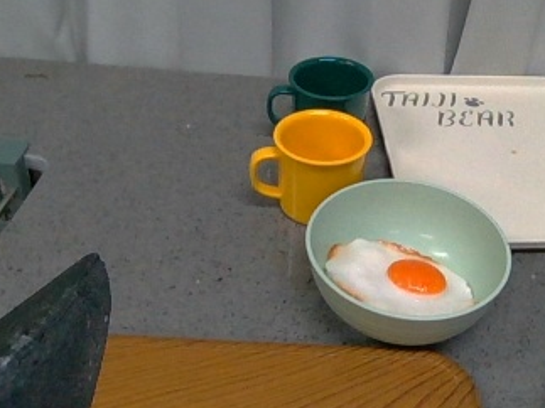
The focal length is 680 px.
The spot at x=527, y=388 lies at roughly 42 centimetres from the camera.
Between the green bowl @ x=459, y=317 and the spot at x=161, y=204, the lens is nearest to the green bowl @ x=459, y=317.
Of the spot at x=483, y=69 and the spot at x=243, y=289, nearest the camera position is the spot at x=243, y=289.
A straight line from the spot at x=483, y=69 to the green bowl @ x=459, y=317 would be 40 centimetres long.
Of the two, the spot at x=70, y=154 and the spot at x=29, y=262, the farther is the spot at x=70, y=154.
